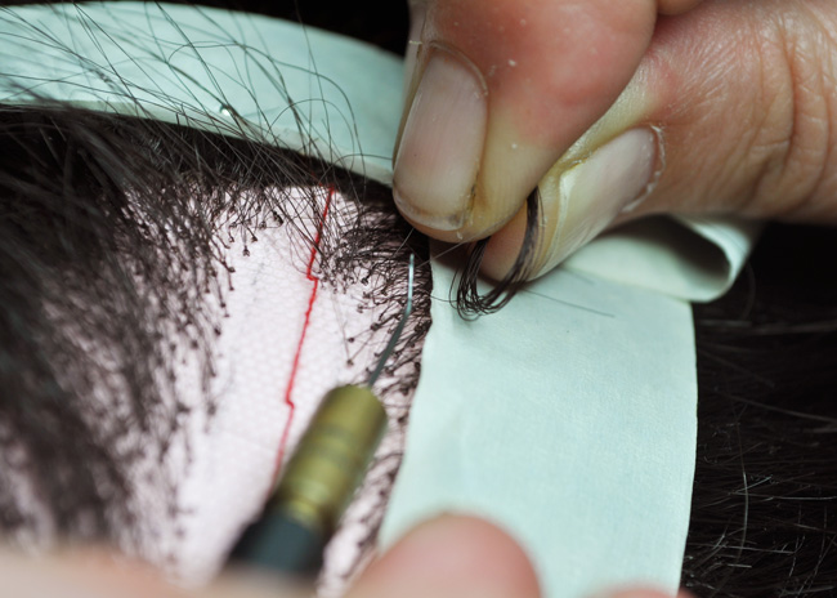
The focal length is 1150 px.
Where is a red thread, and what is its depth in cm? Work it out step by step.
Location: (304, 333)
Edge pixels: (276, 474), (332, 186)
Span in the image = √((332 − 276)² + (474 − 186)²) = 293 px
Physical span ≈ 2.4 cm
Depth = focal length × physical span ÷ span in the image = 1150 × 2.4 ÷ 293 = 9.4 cm
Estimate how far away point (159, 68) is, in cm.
12.0
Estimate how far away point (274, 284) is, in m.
0.101
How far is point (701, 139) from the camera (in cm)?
12.6
